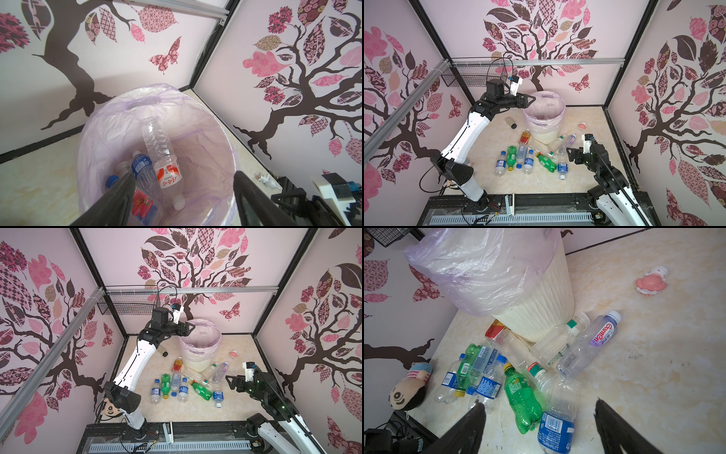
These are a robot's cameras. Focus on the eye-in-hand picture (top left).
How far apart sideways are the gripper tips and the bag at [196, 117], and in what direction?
About 3.6 centimetres to the right.
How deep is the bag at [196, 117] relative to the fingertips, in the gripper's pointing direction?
22.8 centimetres forward.
